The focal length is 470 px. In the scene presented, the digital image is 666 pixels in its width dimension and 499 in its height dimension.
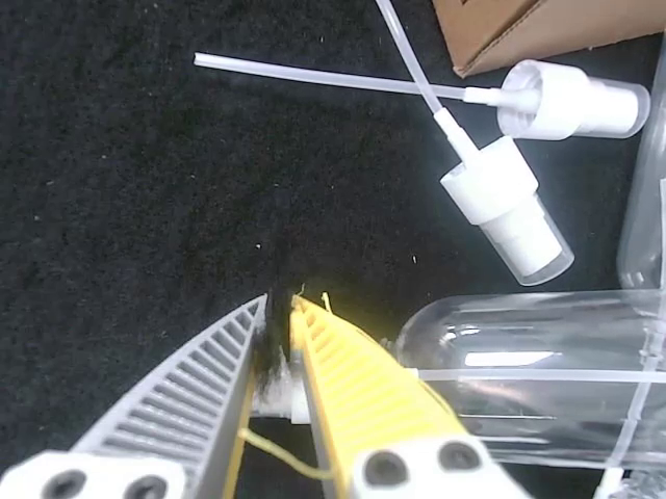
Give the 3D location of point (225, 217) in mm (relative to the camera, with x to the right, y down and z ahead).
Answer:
(-30, -8, 146)

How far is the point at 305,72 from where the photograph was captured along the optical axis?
0.154 metres

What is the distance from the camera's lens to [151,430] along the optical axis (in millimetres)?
86

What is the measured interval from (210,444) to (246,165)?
0.288 feet

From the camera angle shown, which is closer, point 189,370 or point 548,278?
point 189,370

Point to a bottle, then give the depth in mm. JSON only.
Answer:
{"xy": [541, 364], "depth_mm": 122}

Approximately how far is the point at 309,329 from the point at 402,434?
42mm

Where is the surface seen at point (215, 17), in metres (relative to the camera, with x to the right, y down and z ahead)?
(-0.034, -0.074, 0.155)

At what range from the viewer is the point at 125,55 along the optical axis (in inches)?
5.85

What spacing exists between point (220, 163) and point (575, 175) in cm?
12.1

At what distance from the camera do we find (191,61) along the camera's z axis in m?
0.151

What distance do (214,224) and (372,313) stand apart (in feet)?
0.184

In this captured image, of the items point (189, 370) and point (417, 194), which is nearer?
point (189, 370)

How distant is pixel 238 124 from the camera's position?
0.150 meters

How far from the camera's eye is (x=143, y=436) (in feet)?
0.279

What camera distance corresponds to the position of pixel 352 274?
149mm

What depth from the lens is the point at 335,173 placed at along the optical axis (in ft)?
0.500
